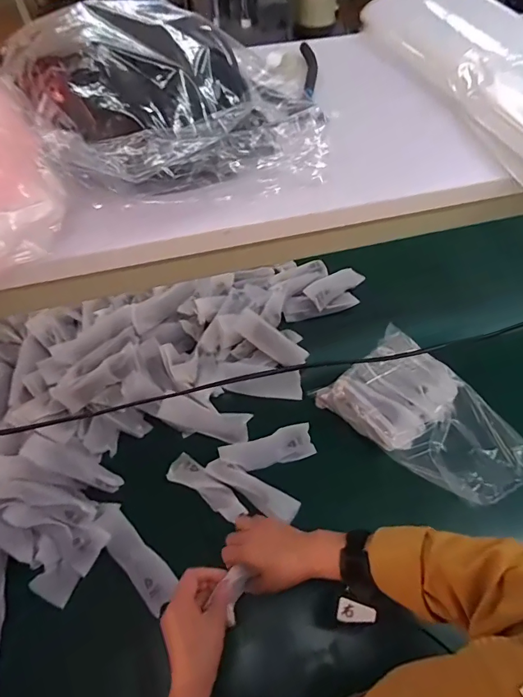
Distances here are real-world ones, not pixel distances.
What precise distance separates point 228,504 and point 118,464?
0.635 feet

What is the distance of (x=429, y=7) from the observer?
47.5 centimetres

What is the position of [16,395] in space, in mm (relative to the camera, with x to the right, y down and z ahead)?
(-412, 80, 709)

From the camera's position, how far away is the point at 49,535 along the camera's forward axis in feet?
1.958

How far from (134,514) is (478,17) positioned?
74.3 cm

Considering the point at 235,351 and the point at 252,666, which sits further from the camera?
the point at 235,351

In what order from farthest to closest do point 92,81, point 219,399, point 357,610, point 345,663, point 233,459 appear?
point 219,399 → point 233,459 → point 345,663 → point 357,610 → point 92,81

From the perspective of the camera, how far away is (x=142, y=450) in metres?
0.713

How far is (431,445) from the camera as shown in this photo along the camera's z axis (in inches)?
27.63

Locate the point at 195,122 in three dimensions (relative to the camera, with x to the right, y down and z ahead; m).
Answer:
(-0.048, -0.166, 0.309)

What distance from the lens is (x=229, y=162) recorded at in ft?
1.073

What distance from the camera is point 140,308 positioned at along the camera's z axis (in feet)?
2.504

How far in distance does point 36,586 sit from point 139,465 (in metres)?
0.206

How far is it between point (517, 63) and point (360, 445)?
55.5cm

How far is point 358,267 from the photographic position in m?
0.946

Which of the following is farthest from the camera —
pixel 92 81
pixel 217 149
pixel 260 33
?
pixel 260 33

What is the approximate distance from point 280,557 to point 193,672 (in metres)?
0.142

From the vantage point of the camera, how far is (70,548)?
594 mm

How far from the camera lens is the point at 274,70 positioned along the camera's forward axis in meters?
0.435

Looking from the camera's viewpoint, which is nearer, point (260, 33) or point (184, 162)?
point (184, 162)

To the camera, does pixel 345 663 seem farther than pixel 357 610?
Yes

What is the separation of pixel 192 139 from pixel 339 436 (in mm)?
561

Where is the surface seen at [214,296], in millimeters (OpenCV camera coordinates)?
(-89, -98, 796)
